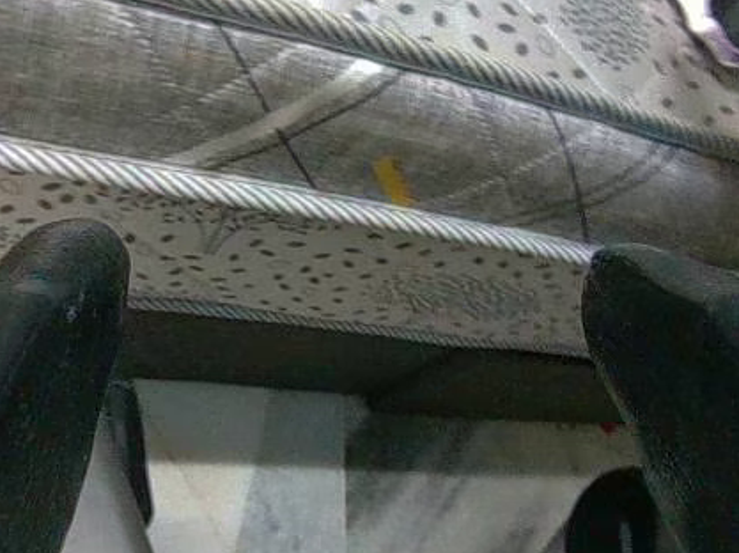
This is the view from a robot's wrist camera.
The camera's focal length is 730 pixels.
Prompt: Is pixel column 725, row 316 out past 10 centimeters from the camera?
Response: no

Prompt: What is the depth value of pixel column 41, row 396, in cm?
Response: Around 7 centimeters.

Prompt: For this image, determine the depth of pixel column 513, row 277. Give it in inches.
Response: Somewhere near 14 inches.

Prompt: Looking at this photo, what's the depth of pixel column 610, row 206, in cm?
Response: Roughly 34 centimeters.

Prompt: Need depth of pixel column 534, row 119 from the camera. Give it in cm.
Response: I'd say 30 centimeters.

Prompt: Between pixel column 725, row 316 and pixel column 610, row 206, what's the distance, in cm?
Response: Estimated: 27 centimeters.

